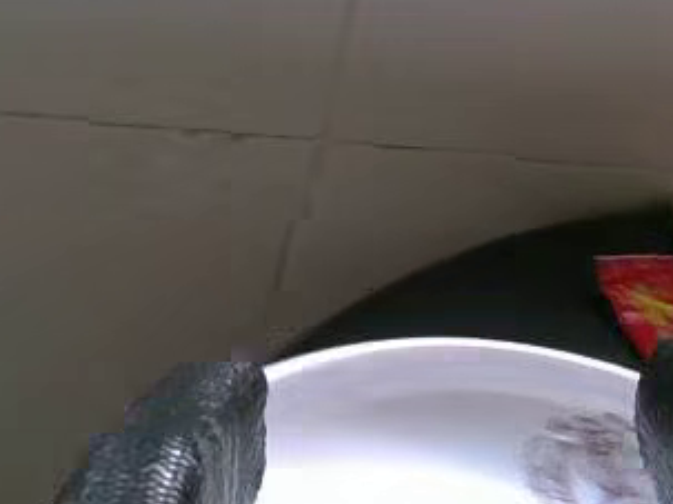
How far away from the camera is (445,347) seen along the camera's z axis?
205 mm

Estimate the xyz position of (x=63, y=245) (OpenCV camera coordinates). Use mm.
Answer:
(-95, -2, 319)

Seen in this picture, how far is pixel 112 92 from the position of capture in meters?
0.280

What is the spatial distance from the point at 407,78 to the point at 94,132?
0.333 ft

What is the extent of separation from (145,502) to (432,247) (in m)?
0.291

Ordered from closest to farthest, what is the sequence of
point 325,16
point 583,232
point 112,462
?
1. point 112,462
2. point 325,16
3. point 583,232

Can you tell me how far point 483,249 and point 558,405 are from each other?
4.52 inches

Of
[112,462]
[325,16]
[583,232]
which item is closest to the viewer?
[112,462]

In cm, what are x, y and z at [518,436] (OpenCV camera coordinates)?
(4.4, 4.5, 21.4)

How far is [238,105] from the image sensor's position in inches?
11.54

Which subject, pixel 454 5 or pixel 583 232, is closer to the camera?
pixel 454 5

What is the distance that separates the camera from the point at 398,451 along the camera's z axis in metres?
0.207

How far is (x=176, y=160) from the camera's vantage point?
11.94 inches

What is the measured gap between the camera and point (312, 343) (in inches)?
9.92

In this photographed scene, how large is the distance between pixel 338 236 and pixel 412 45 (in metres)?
0.080

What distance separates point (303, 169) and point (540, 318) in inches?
3.77

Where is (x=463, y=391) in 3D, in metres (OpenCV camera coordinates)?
(0.030, 0.034, 0.213)

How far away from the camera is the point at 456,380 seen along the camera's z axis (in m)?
0.212

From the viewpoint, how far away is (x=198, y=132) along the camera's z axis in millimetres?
297

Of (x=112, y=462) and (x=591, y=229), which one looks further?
(x=591, y=229)

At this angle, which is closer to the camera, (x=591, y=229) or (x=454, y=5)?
(x=454, y=5)

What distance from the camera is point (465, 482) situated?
0.210 m

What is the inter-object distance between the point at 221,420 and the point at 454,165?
258mm
